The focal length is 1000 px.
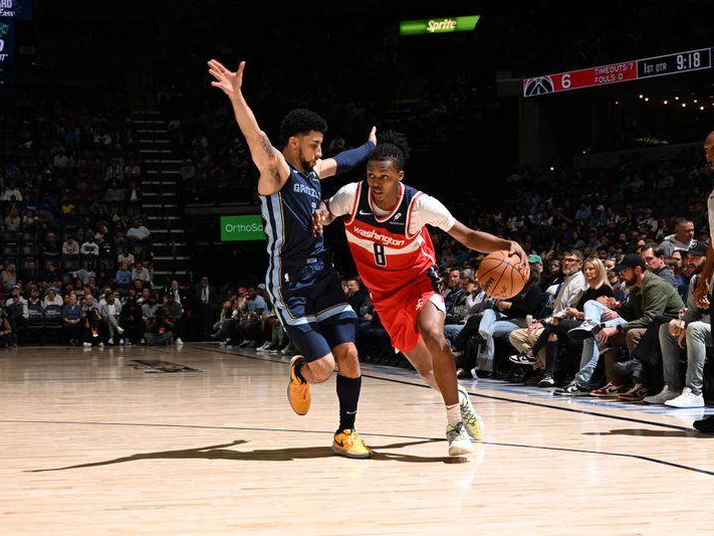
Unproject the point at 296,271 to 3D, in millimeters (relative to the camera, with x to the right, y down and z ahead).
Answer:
(-311, 16, 5138)

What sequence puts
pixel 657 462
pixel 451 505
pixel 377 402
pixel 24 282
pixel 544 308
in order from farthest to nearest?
pixel 24 282, pixel 544 308, pixel 377 402, pixel 657 462, pixel 451 505

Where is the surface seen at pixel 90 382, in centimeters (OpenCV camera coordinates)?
(-272, 117, 1016)

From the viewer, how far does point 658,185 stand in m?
19.5

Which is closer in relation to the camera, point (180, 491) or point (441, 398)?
point (180, 491)

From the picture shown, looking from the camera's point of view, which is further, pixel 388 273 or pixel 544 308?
pixel 544 308

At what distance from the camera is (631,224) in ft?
55.5

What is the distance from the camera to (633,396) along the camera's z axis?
7.92 meters

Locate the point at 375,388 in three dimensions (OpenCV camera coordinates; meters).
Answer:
(0.17, 1.11, 9.14)

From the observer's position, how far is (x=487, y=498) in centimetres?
392

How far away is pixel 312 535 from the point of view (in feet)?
10.7

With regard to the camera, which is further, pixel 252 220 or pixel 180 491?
pixel 252 220

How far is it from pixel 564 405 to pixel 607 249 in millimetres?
7657

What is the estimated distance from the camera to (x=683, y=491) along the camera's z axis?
4.03 meters

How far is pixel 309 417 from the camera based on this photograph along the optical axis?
22.6 feet

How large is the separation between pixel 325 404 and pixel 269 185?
3165mm

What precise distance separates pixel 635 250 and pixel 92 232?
40.6ft

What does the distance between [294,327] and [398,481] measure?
1.17 metres

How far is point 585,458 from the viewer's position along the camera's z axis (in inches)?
194

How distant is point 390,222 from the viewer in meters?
5.15

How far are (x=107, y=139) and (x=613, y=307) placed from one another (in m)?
17.8

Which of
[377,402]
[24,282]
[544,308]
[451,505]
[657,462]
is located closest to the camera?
[451,505]

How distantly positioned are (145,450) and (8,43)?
19.2 metres
